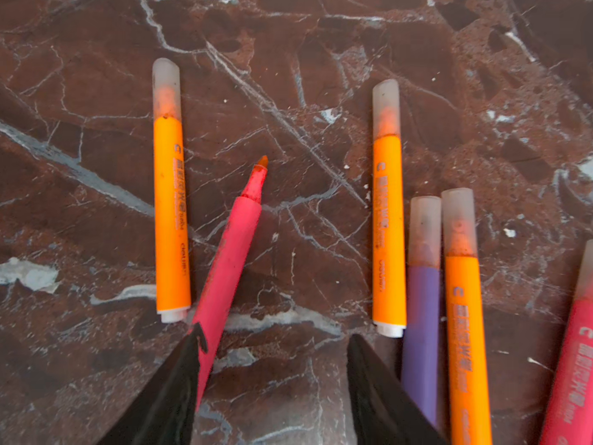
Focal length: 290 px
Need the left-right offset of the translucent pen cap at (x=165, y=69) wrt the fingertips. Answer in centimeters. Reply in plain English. Measured left/right from the fingertips, the translucent pen cap at (x=165, y=69) sits 6.1 centimeters to the left.
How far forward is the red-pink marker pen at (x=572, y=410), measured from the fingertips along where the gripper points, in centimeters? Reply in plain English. Along the tool axis, the red-pink marker pen at (x=572, y=410) sits beyond the tool tip by 1.4 centimeters.
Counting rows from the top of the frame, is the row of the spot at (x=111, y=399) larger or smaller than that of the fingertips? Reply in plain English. The row number is larger for the spot at (x=111, y=399).
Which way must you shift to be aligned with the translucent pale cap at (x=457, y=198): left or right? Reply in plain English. Measured against the claw, the translucent pale cap at (x=457, y=198) lies right.
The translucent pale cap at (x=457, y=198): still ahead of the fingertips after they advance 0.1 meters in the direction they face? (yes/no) no
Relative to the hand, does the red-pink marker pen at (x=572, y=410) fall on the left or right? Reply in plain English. To bring the tool in line with the red-pink marker pen at (x=572, y=410), nudge it right.
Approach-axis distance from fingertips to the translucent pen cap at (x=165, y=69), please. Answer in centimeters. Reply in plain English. To be level with the translucent pen cap at (x=165, y=69), the gripper must still advance 11.8 centimeters.
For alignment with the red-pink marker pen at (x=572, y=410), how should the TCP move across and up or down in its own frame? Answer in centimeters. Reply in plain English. To line the gripper up with the red-pink marker pen at (x=572, y=410) in its own frame, it should move 14.3 centimeters to the right and 6.0 centimeters down.
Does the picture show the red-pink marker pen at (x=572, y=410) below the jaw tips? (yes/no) Yes.
